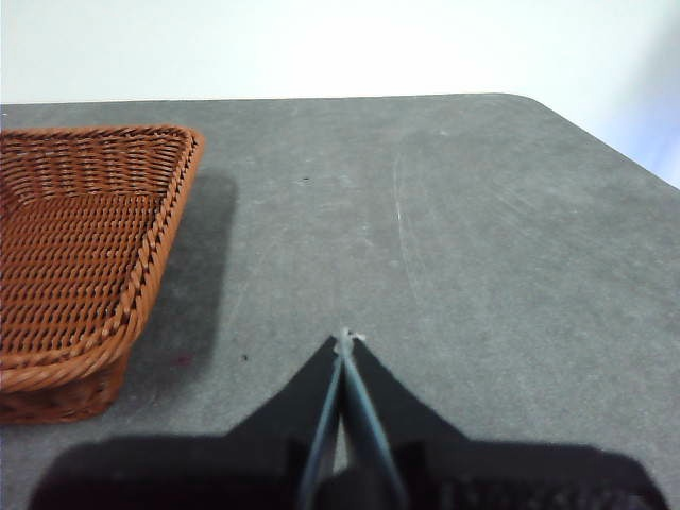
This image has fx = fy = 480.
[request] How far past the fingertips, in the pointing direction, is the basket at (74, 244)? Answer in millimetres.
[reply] 220 mm.
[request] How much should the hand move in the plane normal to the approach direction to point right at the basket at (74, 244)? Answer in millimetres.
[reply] Left: 202 mm / down: 51 mm.
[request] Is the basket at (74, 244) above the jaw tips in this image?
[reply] Yes.
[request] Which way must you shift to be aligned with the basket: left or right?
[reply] Left.
